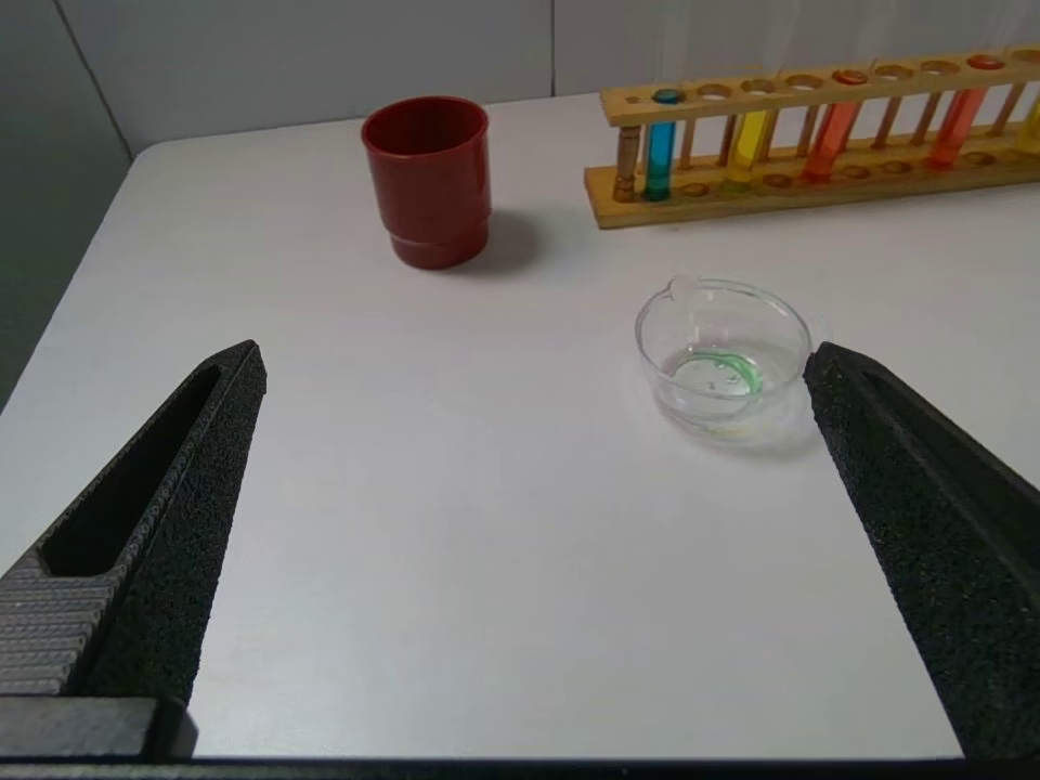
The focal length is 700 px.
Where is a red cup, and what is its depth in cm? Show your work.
Pixel: (425, 133)
Edge pixels: (417, 98), (457, 263)
Size in the image = √((457 − 417)² + (263 − 98)²) = 170 px
Physical size ≈ 11.4 cm
Depth = focal length × physical size / size in the image = 700 × 11.4 / 170 = 46.9 cm
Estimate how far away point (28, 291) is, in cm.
80.0
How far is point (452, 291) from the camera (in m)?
0.465
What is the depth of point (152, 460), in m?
0.094
